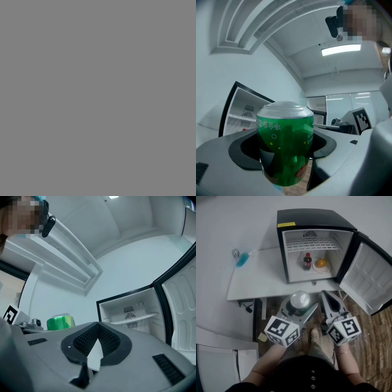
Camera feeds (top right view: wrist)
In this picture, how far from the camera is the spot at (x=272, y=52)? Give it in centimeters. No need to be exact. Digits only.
129

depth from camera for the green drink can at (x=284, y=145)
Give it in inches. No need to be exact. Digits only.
2

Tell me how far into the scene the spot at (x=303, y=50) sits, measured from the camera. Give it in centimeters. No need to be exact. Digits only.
170

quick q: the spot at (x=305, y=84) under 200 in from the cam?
Yes

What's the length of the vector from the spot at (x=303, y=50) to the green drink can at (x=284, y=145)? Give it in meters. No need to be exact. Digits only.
2.41

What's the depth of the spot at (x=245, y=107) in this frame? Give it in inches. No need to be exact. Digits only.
15

